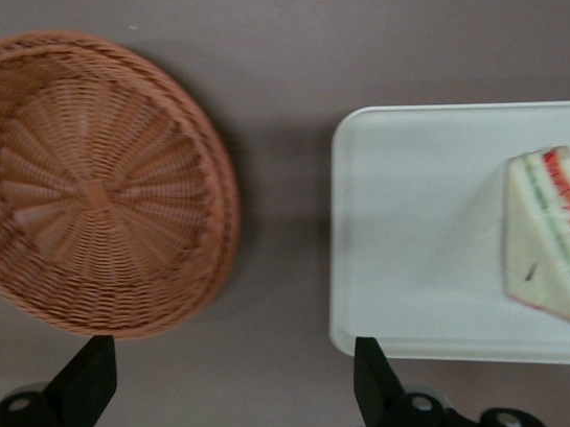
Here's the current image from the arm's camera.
**Question:** How far does the tray near (x=412, y=228) lie from the point of view of this shot (centimetres)? Tell me briefly.
**Answer:** Roughly 40.0 cm from the viewpoint.

**Question:** Compute the depth difference, the spot at (x=80, y=246) minus the spot at (x=442, y=33). (in centimetres) Tell me briefly.
**Answer:** Something like 8.4 cm.

**Question:** Which is farther from the spot the photo was taken from, the spot at (x=293, y=283) or the spot at (x=522, y=124)? Answer in a sentence.
**Answer:** That would be the spot at (x=293, y=283).

**Question:** How far does the spot at (x=510, y=161) lie from the point of view of this shot (centimetres)? Tell me briefly.
**Answer:** Somewhere near 36.8 cm.

**Question:** Is the separation between the spot at (x=367, y=94) and the camera under 70 cm?
**Answer:** Yep.

**Question:** How far would I have to move to get from the tray near (x=412, y=228) to the spot at (x=522, y=124) in a straight line (centimetres)? Answer in a sentence.
**Answer:** It's about 13.0 cm.

**Question:** The spot at (x=198, y=232) closer than 29 cm to the lens?
**Answer:** Nope.

